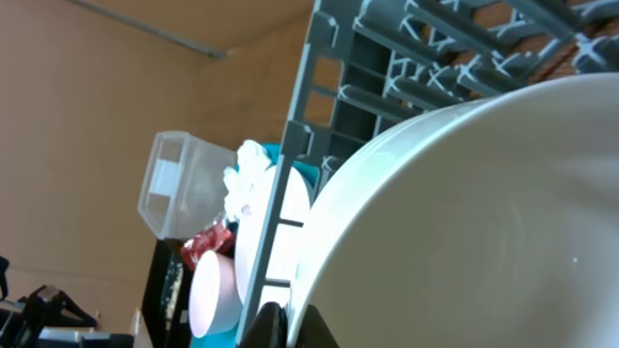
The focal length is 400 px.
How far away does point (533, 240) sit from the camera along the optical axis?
4.90 inches

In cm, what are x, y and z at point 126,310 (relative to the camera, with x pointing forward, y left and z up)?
(104.1, 49.4, -36.7)

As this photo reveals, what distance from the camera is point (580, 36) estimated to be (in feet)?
0.74

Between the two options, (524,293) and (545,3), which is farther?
(545,3)

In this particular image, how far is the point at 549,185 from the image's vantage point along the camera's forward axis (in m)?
0.12

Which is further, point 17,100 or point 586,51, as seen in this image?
point 17,100

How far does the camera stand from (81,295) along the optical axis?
0.98 m

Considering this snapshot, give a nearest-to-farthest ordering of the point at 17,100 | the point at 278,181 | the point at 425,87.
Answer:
1. the point at 425,87
2. the point at 278,181
3. the point at 17,100

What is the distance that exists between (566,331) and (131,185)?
41.29 inches

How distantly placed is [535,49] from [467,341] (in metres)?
0.21

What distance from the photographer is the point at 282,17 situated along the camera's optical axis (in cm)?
65.4

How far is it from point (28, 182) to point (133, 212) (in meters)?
0.25

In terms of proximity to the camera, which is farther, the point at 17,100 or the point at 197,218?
the point at 17,100

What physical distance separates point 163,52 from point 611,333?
1.08 m

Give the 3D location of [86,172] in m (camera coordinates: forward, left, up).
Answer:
(0.963, 0.555, 0.003)

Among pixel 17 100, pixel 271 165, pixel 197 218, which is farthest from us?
pixel 17 100

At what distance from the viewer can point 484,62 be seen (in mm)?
279

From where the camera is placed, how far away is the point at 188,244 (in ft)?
2.09

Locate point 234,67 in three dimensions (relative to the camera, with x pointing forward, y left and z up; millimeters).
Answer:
(836, 159, 225)

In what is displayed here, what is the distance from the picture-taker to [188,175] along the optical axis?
634 mm

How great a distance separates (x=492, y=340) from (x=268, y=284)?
22.0 centimetres

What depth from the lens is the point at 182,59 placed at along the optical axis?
1.06 meters

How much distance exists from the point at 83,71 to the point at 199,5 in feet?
1.35
